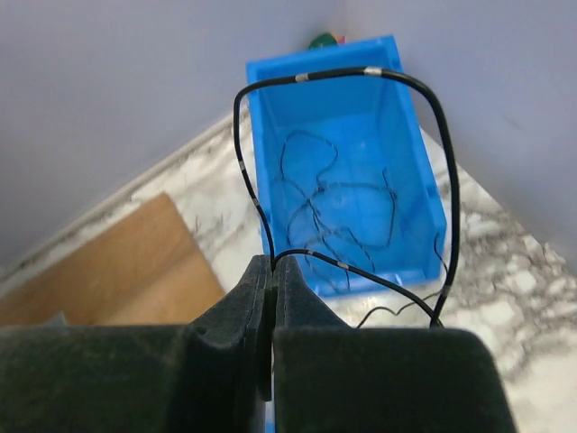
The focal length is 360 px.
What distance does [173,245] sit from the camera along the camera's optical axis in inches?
16.29

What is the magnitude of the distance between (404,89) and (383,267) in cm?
18.2

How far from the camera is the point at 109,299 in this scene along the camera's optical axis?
402 mm

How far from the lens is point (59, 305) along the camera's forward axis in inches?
16.02

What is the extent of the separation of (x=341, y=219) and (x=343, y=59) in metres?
0.171

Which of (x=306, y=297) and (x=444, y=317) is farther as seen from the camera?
(x=444, y=317)

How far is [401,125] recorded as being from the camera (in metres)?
0.340

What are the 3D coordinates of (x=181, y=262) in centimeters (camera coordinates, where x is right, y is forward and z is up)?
(-12.5, 40.6, -5.1)

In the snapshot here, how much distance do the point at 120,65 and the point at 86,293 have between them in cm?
25.6

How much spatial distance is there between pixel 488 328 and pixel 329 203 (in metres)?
0.212

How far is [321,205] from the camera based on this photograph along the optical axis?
16.46 inches

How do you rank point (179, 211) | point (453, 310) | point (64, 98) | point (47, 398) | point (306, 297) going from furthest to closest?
point (179, 211) → point (453, 310) → point (64, 98) → point (306, 297) → point (47, 398)

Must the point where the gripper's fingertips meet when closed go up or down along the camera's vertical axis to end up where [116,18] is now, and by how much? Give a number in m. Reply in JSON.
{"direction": "up", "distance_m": 0.196}

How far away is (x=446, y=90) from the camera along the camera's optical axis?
39.7 cm

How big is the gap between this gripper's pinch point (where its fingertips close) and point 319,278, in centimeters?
22.7

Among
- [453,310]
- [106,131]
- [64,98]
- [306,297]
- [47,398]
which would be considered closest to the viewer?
[47,398]

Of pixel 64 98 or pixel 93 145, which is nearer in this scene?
pixel 64 98

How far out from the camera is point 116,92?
36.3 centimetres

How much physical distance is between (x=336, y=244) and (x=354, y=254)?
2.3 cm

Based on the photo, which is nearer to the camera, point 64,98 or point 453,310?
point 64,98

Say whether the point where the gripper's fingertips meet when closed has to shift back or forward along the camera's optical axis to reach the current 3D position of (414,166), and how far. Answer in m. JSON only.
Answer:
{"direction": "forward", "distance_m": 0.168}

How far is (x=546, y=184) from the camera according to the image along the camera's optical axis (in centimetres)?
35.5

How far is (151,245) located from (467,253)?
35.9cm

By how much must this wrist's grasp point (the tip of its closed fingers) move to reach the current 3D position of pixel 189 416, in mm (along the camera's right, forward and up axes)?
(-5, -110, -2)

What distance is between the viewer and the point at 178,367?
0.117 ft

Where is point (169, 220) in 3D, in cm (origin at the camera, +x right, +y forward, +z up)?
(-14.5, 42.5, -0.3)

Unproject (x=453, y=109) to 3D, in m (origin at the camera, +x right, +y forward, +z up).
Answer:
(0.187, 0.406, 0.126)
